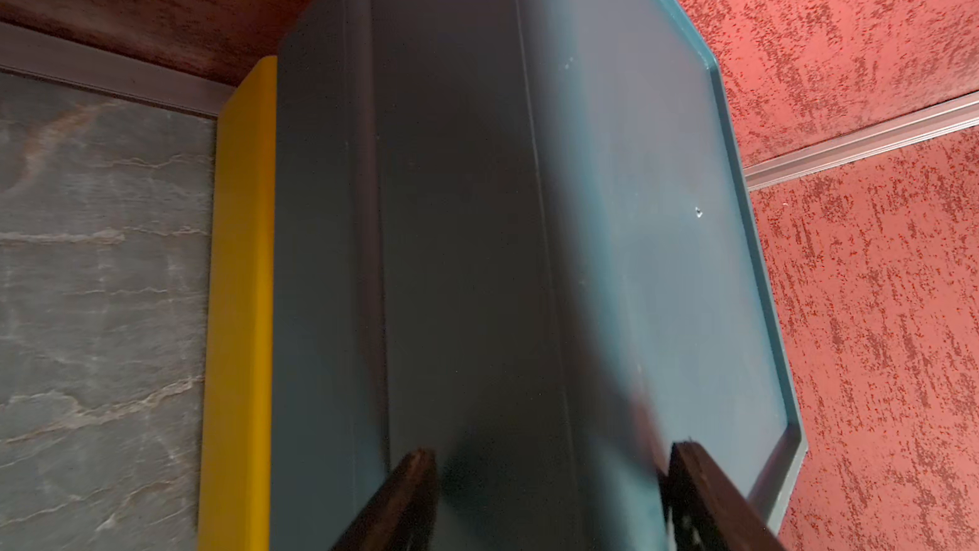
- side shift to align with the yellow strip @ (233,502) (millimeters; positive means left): +123
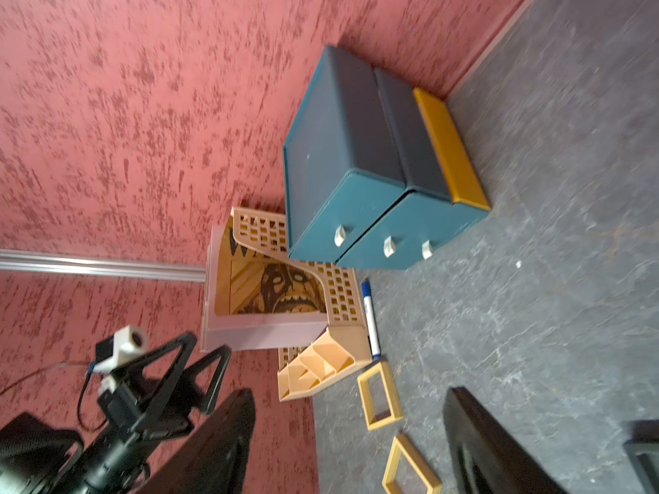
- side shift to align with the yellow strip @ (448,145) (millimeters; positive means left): -144
